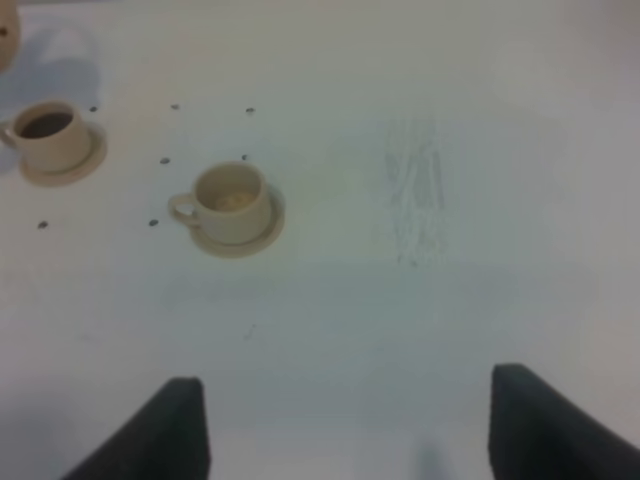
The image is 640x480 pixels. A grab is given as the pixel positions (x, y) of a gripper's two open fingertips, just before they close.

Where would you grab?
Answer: [[184, 237], [279, 187]]

